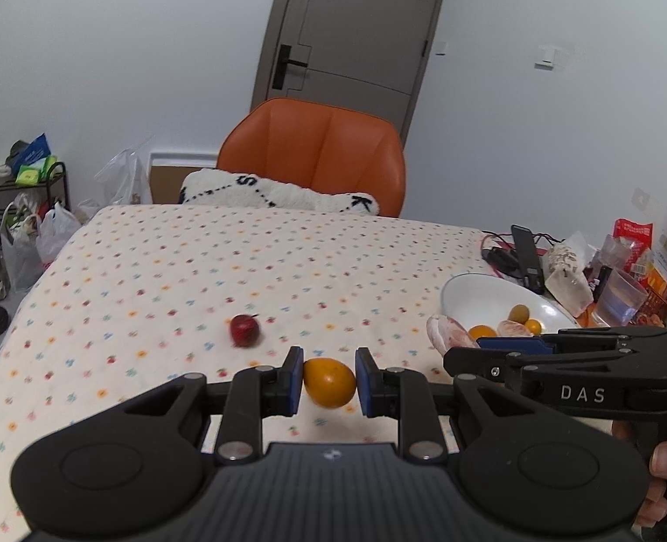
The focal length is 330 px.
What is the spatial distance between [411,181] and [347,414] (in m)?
1.671

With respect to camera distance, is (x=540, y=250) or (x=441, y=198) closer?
(x=540, y=250)

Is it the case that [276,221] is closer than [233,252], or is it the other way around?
[233,252]

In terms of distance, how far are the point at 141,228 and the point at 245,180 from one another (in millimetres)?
394

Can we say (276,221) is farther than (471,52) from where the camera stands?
No

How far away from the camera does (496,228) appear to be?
3.838 ft

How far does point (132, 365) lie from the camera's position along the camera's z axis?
200 millimetres

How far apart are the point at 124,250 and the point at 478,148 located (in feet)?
4.485

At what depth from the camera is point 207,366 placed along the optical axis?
0.222 m

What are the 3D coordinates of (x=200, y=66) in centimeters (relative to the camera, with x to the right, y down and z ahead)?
(-63.4, -98.7, 124.8)

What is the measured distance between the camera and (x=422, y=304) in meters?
0.356

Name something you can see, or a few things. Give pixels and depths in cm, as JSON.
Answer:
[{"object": "orange chair", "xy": [317, 156], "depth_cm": 82.2}, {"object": "plate", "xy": [475, 292], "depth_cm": 35.2}, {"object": "white cushion", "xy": [278, 194], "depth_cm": 73.4}, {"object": "small orange fruit", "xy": [329, 382], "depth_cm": 13.8}, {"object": "red fruit", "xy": [244, 330], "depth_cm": 24.3}]

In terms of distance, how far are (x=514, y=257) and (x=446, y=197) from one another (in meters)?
0.992

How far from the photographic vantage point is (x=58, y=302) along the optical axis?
0.223m

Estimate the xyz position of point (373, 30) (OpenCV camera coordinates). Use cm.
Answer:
(21.1, -126.2, 135.7)

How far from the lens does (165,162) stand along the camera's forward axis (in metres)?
1.415

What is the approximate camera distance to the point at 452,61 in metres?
1.324

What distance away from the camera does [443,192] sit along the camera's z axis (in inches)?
58.11
